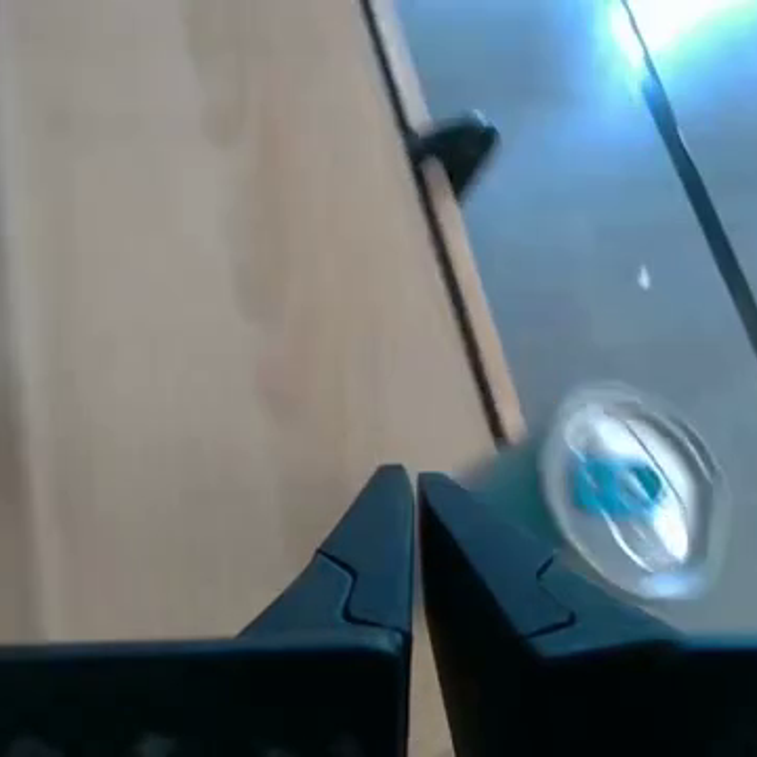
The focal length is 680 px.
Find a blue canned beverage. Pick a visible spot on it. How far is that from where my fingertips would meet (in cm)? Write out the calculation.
Where the fingertips would meet: at (430, 496), depth ≈ 10.9 cm
Blue canned beverage: at (610, 484), depth ≈ 16.7 cm
Ahead = object depth - fingertip depth = 16.7 - 10.9 = 5.8 cm
Right of the fingertips ≈ 5.0 cm
Down from the fingertips ≈ 0.7 cm
Straight-line distance = √(ahead² + right² + down²) = √(5.8² + 5.0² + 0.7²) = 7.7 cm
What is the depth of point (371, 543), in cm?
7.6
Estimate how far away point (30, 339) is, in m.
0.273
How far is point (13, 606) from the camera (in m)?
0.276
